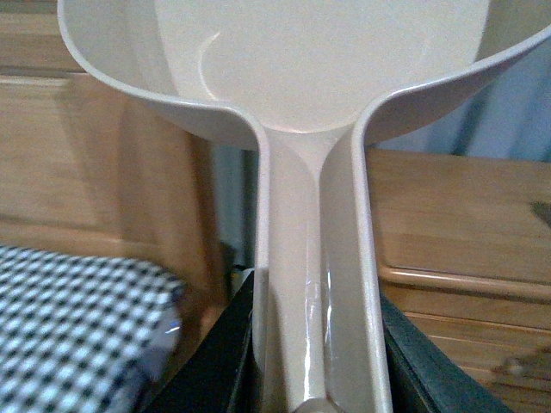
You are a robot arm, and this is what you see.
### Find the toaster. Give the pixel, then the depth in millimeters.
no toaster in view

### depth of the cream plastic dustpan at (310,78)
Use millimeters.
175 mm

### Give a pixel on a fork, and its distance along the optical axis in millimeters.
not visible

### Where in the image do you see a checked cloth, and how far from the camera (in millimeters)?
(77,327), 378 mm

